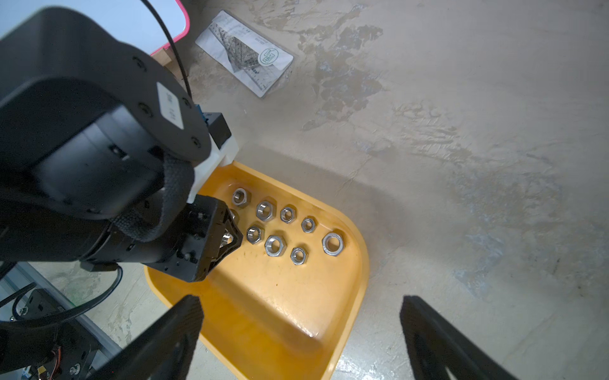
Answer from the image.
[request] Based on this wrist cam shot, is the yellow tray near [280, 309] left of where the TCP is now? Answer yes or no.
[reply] yes
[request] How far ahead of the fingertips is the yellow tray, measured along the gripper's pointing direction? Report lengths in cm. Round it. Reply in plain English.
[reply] Still 11 centimeters.
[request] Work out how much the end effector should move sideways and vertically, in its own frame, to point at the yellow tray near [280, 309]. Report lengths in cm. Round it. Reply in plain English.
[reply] Move the gripper 3 centimeters left and 15 centimeters down.
